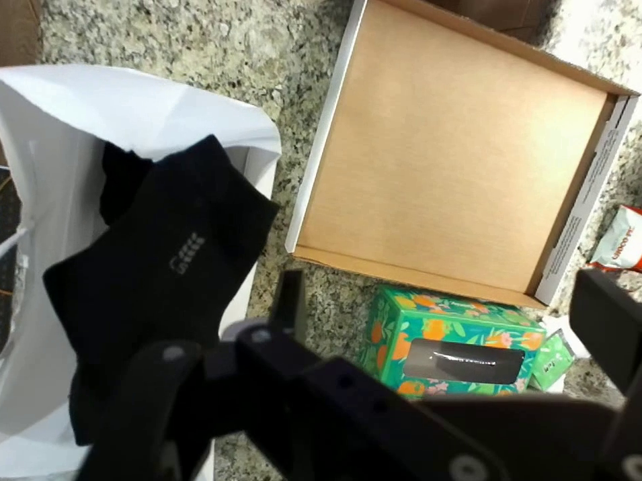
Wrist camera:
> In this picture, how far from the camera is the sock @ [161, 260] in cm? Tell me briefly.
From the lens, the sock @ [161, 260] is about 26 centimetres away.
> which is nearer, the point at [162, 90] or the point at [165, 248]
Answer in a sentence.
For the point at [162, 90] versus the point at [165, 248], closer to the camera is the point at [165, 248].
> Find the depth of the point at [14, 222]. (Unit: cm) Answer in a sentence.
In camera coordinates, the point at [14, 222] has a depth of 136 centimetres.
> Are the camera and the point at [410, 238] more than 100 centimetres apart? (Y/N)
N
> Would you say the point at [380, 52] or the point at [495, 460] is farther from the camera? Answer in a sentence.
For the point at [380, 52] versus the point at [495, 460], the deeper object is the point at [380, 52].
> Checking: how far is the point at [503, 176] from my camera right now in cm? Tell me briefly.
The point at [503, 176] is at a depth of 67 centimetres.
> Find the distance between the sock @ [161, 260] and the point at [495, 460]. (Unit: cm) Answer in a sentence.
The distance of the sock @ [161, 260] from the point at [495, 460] is about 22 centimetres.
